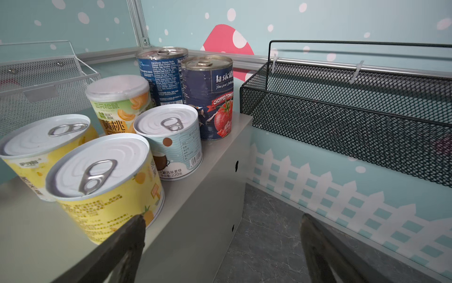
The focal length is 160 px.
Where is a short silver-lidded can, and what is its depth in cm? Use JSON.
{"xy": [168, 124], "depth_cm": 18.5}
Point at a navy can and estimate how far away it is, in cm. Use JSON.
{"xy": [207, 75], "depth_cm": 20.1}
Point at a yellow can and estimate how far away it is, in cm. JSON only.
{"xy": [104, 184], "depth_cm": 11.6}
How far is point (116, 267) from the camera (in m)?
0.070
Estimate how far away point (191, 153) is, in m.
0.191
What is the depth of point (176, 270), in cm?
19.8
